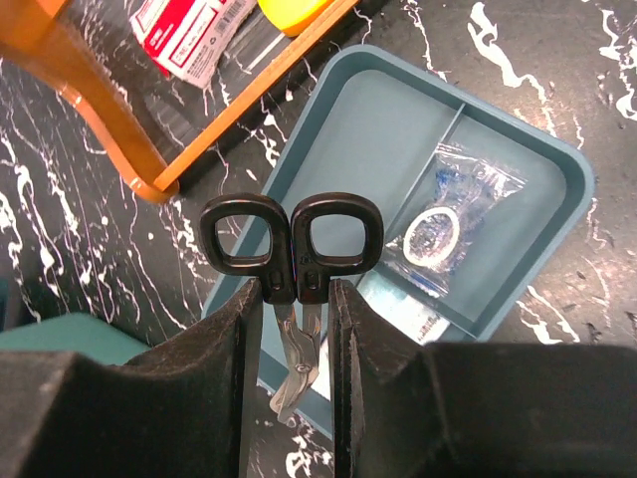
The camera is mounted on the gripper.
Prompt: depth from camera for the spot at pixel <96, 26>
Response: 30.4 cm.

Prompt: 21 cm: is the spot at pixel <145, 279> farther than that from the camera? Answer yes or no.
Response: Yes.

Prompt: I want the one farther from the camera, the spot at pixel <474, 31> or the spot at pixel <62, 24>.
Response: The spot at pixel <62, 24>.

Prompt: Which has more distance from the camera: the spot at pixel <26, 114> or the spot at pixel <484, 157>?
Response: The spot at pixel <26, 114>.

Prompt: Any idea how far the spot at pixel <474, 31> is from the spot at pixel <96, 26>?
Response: 28.1 cm.

